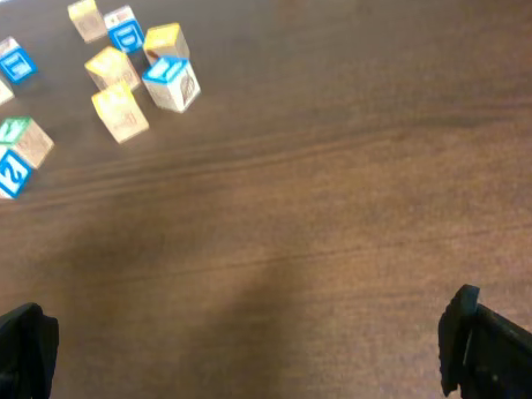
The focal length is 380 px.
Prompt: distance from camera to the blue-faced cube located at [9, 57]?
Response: 392 mm

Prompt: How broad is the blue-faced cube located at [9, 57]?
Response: 30 mm

